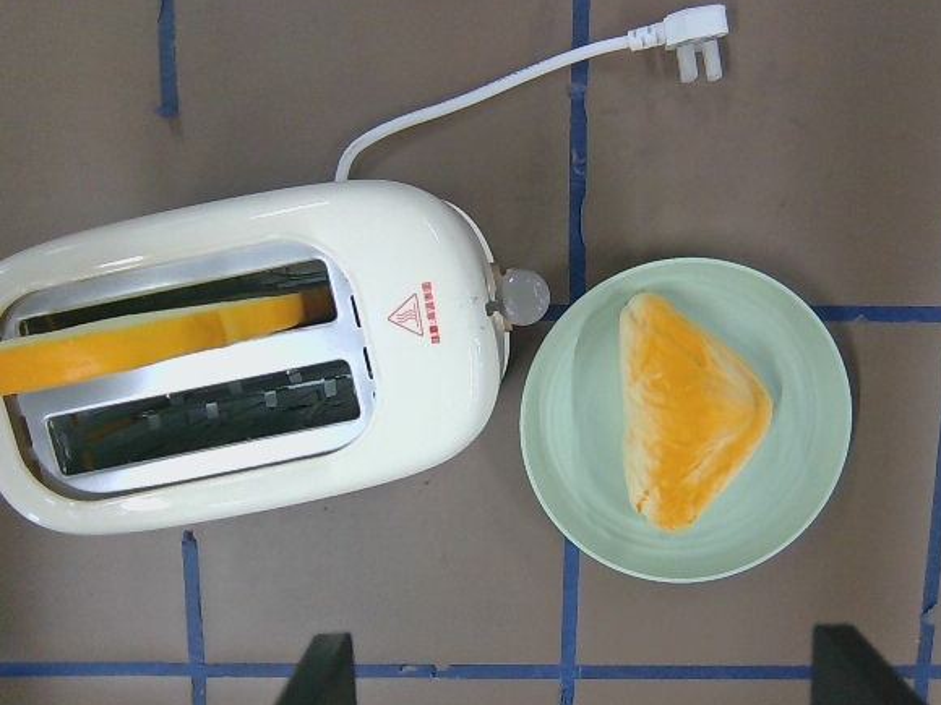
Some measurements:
**is the grey knob at (521, 292) left of the jaws
1) No
2) Yes**
2) Yes

**How much up-down offset separates the grey knob at (521, 292) from the TCP's approach line in the tool frame?
1) 7.4 cm down
2) 7.4 cm up**
2) 7.4 cm up

**How much farther forward along the approach axis is the grey knob at (521, 292) than the fingertips?
1) 10.0 cm
2) 3.3 cm
3) 17.4 cm
4) 5.7 cm**
3) 17.4 cm

